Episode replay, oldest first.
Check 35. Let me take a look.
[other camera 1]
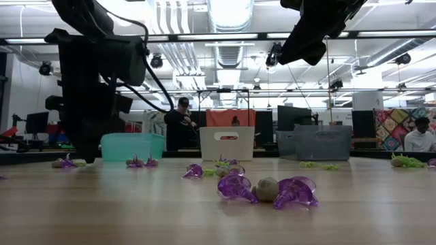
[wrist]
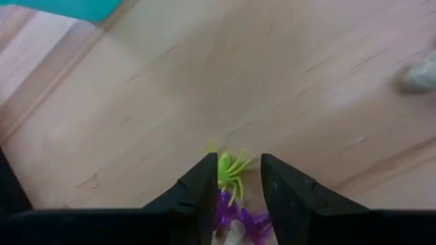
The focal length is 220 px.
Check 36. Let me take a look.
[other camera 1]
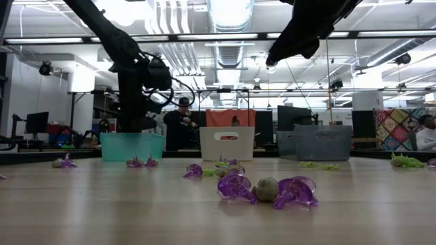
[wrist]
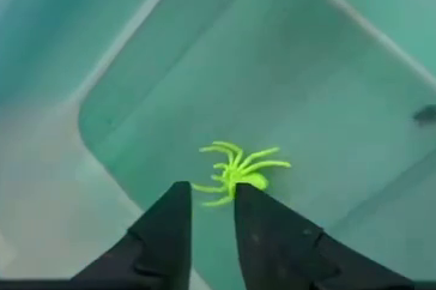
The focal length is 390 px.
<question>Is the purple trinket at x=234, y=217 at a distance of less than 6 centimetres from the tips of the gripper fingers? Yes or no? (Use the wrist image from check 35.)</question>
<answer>yes</answer>
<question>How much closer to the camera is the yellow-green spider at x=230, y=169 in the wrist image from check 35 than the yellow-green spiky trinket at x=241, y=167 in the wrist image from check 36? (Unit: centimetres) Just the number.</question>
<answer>2.3</answer>
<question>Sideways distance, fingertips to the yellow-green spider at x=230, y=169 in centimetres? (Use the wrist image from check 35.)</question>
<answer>0.4 to the left</answer>
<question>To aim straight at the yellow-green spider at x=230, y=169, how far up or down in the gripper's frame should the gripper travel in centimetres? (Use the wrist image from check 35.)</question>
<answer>0.8 down</answer>
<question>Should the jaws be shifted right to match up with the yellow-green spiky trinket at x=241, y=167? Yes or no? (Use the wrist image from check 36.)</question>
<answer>yes</answer>
